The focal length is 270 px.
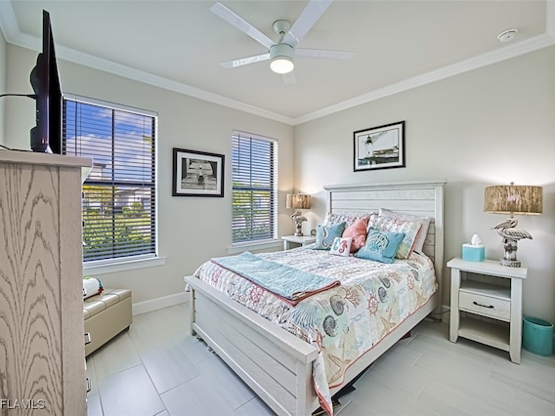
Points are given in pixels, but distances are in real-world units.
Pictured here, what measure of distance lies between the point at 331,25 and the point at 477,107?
1776 mm

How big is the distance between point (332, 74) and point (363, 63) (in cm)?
38

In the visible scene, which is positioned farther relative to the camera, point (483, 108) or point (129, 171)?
point (129, 171)

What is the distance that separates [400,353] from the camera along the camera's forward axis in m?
2.29

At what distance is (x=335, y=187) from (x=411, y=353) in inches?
89.7

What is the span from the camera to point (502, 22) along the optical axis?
2149 mm

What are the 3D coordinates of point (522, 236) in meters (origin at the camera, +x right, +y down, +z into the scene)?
(2.10, 0.25, 2.22)

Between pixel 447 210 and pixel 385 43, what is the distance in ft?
6.09

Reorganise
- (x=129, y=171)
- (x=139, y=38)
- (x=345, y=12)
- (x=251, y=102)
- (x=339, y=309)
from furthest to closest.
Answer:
(x=251, y=102), (x=129, y=171), (x=139, y=38), (x=345, y=12), (x=339, y=309)

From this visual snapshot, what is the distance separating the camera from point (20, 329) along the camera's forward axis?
695mm

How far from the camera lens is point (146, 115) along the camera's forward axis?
130 inches

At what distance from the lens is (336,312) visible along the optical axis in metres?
1.64

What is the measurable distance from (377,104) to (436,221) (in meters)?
1.73

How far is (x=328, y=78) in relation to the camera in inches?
126

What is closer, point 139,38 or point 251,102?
point 139,38

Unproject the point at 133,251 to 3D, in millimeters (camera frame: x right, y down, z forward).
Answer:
(-1662, 504, 3228)

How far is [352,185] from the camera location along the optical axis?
12.3 feet

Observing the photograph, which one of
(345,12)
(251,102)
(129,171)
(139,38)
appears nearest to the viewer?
(345,12)

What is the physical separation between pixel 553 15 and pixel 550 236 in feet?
5.92

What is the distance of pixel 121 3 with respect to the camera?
2.09 meters

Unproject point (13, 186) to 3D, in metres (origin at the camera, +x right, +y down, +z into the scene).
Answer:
(-0.64, -0.05, 0.69)

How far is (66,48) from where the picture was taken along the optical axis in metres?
2.69
